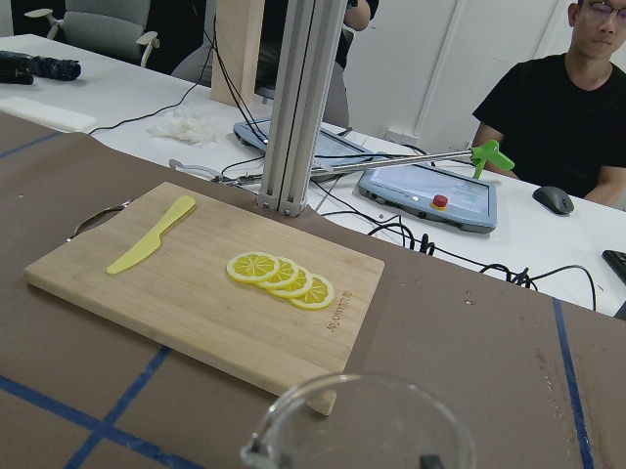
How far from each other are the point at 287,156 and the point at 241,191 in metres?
0.113

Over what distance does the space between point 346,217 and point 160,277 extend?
1.581 ft

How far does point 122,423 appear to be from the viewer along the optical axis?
0.359 meters

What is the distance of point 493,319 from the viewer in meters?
0.554

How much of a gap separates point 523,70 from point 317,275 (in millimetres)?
1299

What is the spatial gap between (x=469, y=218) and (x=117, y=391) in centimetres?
74.6

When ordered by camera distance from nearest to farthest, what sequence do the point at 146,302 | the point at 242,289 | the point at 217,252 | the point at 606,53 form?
the point at 146,302, the point at 242,289, the point at 217,252, the point at 606,53

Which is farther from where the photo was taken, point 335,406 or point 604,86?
point 604,86

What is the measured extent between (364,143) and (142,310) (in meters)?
0.921

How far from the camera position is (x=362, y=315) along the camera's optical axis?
1.613ft

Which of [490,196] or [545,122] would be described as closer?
[490,196]

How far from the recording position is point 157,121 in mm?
1108

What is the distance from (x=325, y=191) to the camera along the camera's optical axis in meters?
0.971

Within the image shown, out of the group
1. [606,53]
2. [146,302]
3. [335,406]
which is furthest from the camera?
[606,53]

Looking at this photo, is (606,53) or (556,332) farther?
(606,53)

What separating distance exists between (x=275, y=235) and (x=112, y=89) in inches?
35.55

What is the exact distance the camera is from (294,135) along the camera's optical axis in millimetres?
589

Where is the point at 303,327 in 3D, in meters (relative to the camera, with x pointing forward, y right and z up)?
(0.459, -0.011, -0.096)

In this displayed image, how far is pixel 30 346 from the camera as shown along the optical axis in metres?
0.401

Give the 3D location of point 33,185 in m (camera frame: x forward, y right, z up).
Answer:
(0.606, -0.377, 0.064)

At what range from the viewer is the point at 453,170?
1151 millimetres

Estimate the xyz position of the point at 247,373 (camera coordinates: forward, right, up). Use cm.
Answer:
(40.6, -5.9, -12.7)

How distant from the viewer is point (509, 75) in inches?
59.10
